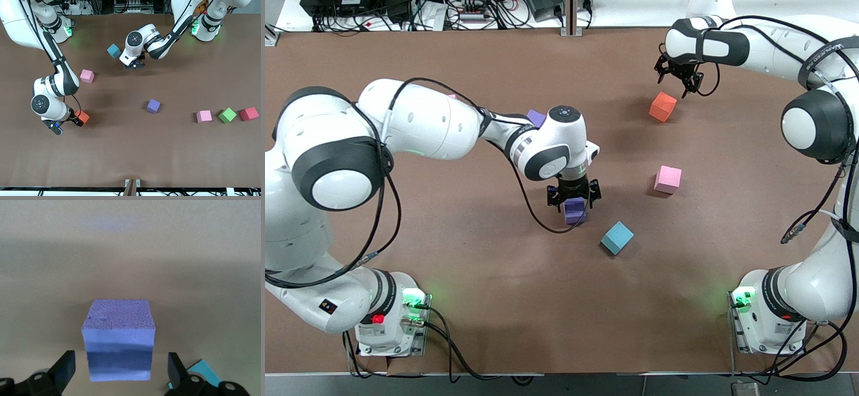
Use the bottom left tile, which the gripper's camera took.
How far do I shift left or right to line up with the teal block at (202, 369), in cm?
Probably 11.1 centimetres to the right.
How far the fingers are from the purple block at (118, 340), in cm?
I'd put it at 4.4 centimetres.
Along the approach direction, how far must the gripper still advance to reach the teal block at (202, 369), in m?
0.055 metres.
